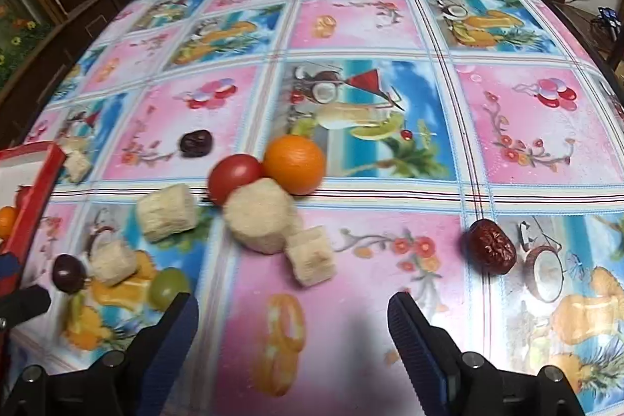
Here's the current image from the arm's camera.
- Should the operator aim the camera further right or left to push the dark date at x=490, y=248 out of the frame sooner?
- left
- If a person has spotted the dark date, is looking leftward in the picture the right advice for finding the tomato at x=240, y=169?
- yes
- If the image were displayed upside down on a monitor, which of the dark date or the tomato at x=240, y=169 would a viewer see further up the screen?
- the dark date
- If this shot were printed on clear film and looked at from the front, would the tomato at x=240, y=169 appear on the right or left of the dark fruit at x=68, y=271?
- right
